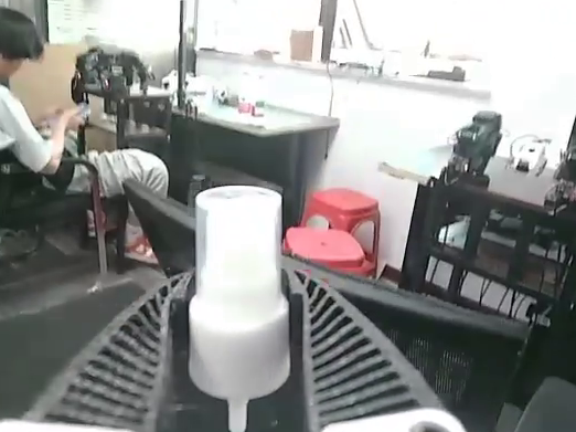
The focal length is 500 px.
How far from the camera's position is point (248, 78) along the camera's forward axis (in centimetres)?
237.2

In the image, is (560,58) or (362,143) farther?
(362,143)

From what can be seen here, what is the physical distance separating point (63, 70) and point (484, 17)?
61.61 inches

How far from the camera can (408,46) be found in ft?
6.355

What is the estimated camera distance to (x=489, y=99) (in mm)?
1777

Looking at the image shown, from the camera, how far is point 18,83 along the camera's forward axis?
1.795m

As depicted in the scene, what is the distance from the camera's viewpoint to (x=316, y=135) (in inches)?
85.16

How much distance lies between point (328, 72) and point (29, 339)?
180.6 cm

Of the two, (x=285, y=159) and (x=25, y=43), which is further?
(x=285, y=159)

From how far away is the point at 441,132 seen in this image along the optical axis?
1907 mm

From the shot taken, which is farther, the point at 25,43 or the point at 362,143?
the point at 362,143

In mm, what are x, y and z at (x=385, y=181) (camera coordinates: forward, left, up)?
(2106, -408, 144)

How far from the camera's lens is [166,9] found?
256.6cm

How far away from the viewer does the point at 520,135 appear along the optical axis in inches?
68.09

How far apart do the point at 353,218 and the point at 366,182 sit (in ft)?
0.874

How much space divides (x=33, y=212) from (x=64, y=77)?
62.1cm

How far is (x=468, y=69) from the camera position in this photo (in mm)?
1806

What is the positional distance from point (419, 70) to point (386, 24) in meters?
0.237

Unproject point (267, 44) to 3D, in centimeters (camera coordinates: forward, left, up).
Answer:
(241.0, 9.9, 83.5)

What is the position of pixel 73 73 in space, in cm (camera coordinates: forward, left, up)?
(193.1, 84.6, 56.1)

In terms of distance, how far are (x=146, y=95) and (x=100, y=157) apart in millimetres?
323
